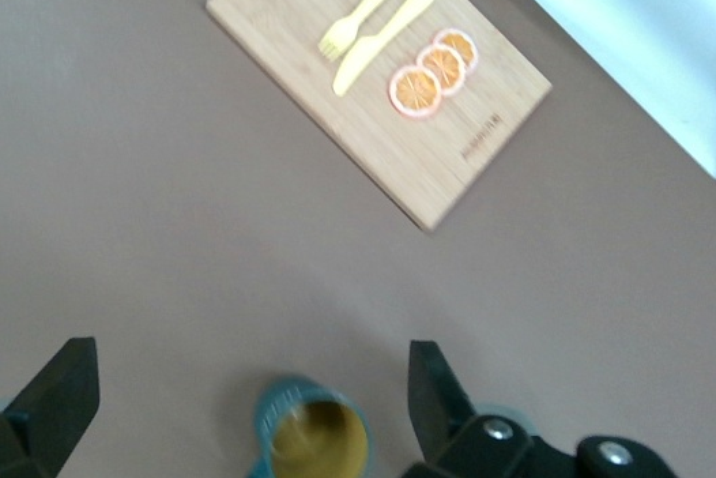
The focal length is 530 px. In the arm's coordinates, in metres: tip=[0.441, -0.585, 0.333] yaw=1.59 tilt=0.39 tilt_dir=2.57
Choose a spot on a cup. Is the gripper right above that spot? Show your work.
Cup: at (323, 450)
Going straight down, the gripper lands at: (196, 321)
Error right in the image ≈ 0.106 m
Error up in the image ≈ -0.107 m
Image right, in the arm's axes = (cos(yaw), sin(yaw)) = (cos(1.59), sin(1.59)) = (-0.019, 1.000)
Image up, in the arm's axes = (-sin(yaw), cos(yaw)) = (-1.000, -0.019)
Move = error right × image right + error up × image up = 0.106 × (-0.019, 1.000) + (-0.107) × (-1.000, -0.019) = (0.105, 0.108) m
Goal = tip + move = (0.441, -0.585) + (0.105, 0.108) = (0.546, -0.477) m
Length of the move = √(0.105² + 0.108²) = 0.151 m
Lined up (within 0.02 m)? 0.151 ≥ 0.02, so no
